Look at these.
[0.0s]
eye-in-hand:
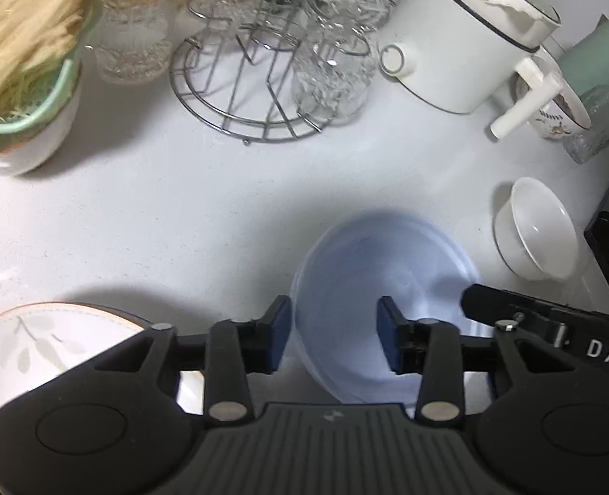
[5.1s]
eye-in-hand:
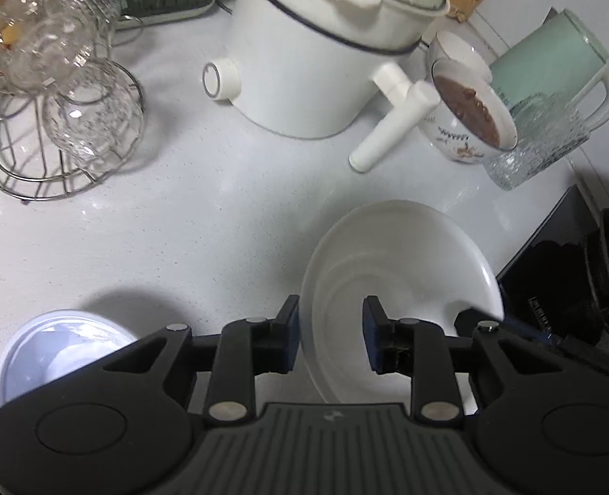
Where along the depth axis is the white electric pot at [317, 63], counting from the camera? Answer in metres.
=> 0.252 m.
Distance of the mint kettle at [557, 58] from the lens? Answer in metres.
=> 0.392 m.
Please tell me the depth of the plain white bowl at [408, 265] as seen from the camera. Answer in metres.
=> 0.192 m.
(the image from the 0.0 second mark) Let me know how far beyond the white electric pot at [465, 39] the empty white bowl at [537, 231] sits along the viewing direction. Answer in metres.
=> 0.064 m.
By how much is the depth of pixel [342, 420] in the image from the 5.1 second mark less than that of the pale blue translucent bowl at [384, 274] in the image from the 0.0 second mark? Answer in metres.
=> 0.137 m.
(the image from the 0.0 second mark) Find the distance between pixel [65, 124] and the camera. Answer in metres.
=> 0.191 m.
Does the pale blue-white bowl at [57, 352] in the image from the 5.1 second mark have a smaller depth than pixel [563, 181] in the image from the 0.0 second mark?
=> Yes.
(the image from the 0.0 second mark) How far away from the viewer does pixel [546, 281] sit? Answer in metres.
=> 0.346 m.
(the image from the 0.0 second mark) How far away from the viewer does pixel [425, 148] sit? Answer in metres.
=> 0.356 m.
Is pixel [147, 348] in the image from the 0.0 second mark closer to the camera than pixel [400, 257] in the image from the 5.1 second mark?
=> Yes.
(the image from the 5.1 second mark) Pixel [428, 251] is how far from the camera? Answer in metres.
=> 0.186 m.
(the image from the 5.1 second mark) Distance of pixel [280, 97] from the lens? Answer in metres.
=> 0.294 m.
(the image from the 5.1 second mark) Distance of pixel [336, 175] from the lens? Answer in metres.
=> 0.354 m.
